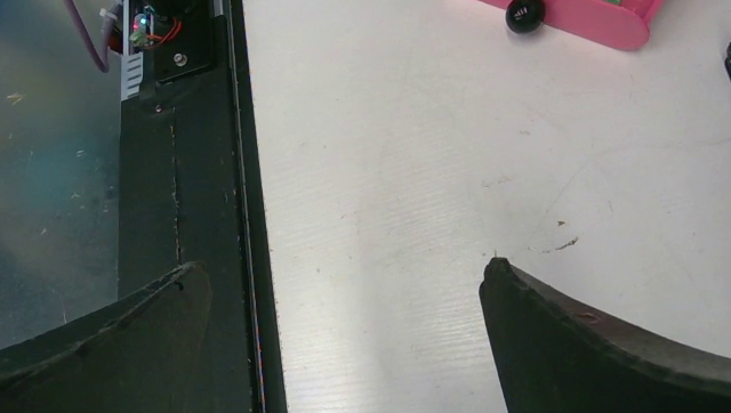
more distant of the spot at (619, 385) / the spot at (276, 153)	the spot at (276, 153)
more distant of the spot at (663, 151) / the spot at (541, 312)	the spot at (663, 151)
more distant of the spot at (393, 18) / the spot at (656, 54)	the spot at (393, 18)
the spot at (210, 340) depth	411 millimeters
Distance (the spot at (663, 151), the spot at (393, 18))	252 millimeters
